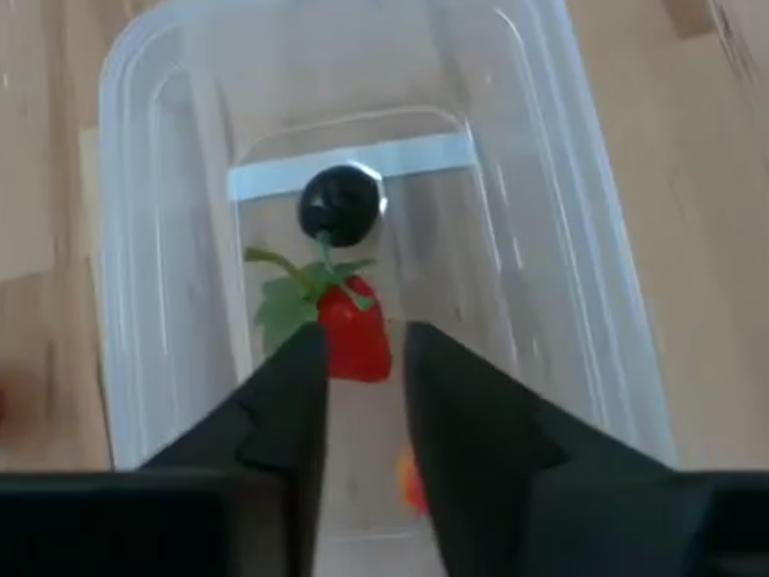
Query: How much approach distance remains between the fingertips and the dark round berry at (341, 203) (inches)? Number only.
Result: 3.1
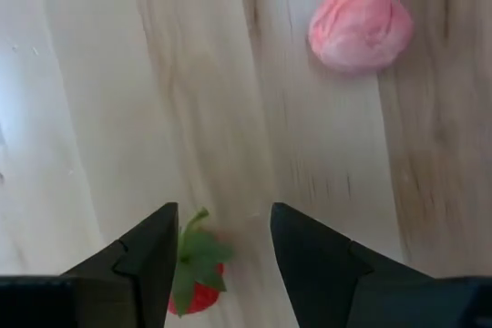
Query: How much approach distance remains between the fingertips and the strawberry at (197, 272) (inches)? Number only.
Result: 0.3
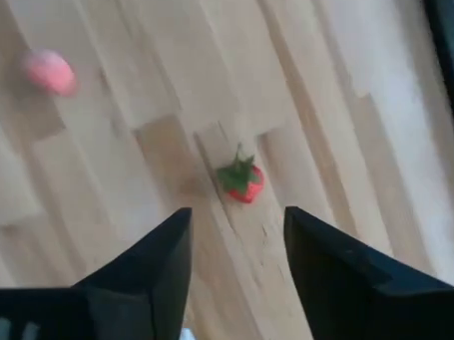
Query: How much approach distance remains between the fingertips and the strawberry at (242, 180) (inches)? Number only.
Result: 5.3
